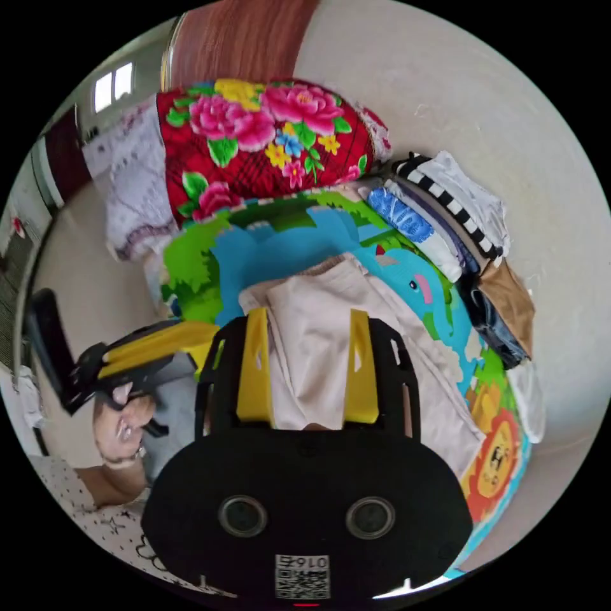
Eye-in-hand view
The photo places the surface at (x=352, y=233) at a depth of 48.1 centimeters.
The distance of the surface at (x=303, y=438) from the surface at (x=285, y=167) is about 57.5 centimeters.
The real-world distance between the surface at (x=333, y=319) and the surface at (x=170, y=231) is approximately 42.7 centimeters.
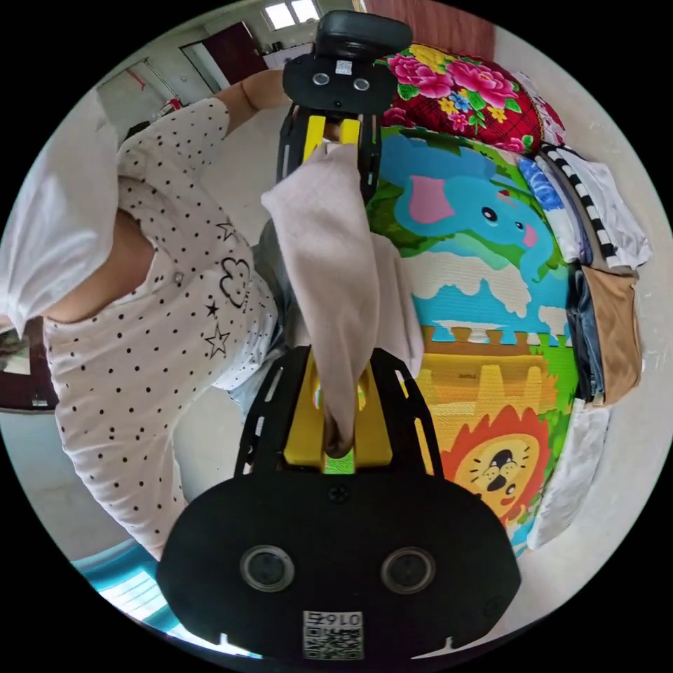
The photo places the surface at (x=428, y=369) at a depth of 38.8 centimeters.
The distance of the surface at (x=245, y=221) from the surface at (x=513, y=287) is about 148.8 centimeters.
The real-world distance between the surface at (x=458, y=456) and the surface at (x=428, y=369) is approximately 22.0 centimeters.
